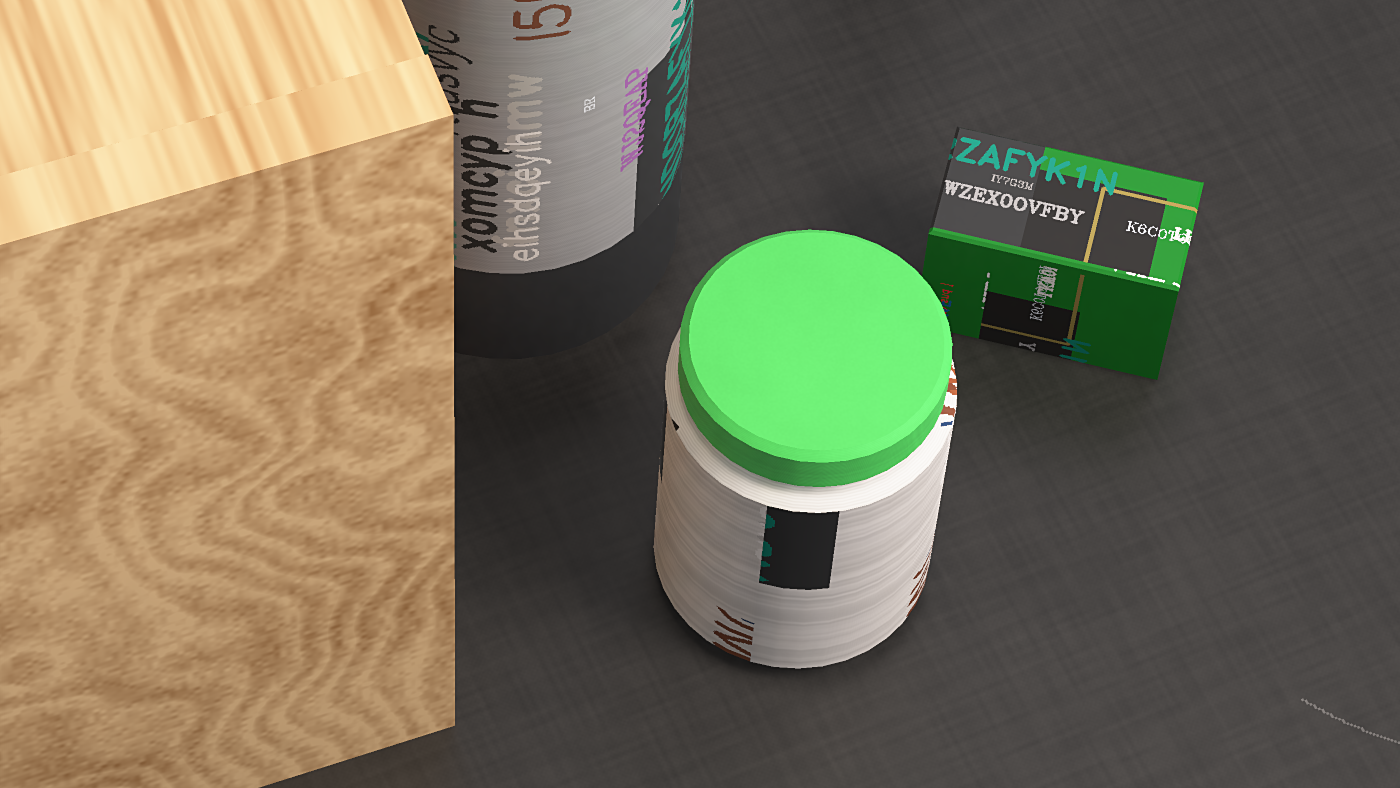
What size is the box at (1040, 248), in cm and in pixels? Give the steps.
True size ≈ 6.2 cm
Edges: (931, 223), (1180, 281)
Size in pixels = √((1180 - 931)² + (281 - 223)²) = 256 px
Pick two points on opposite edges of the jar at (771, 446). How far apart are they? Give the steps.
True size ≈ 6.6 cm
Edges: (661, 439), (946, 458)
Size in pixels = √((946 - 661)² + (458 - 439)²) = 286 px
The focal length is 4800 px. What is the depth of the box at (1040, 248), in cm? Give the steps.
Depth = focal length × true size / size in pixels = 4800 × 6.2 / 256 = 116.2 cm
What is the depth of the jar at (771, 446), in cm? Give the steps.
Depth = focal length × true size / size in pixels = 4800 × 6.6 / 286 = 110.8 cm
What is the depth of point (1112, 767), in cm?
114.8
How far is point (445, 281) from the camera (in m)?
0.97
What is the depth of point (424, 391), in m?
1.01
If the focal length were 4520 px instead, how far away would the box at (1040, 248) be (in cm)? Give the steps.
Depth = focal length × true size / size in pixels = 4520 × 6.2 / 256 = 109.5 cm
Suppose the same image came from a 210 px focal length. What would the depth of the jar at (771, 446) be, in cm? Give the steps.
Depth = focal length × true size / size in pixels = 210 × 6.6 / 286 = 4.8 cm
